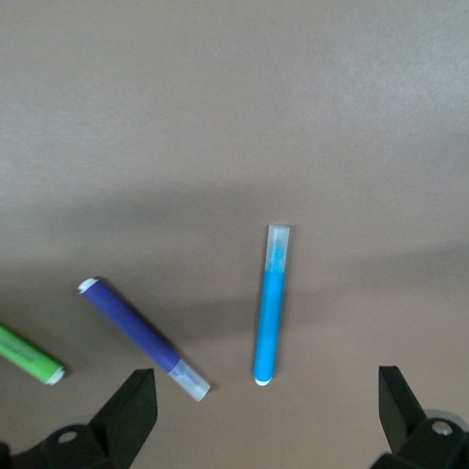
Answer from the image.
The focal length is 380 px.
Only counting the approach direction, the blue marker at pixel [273, 306] is forward of the fingertip plane by 0.129 m.
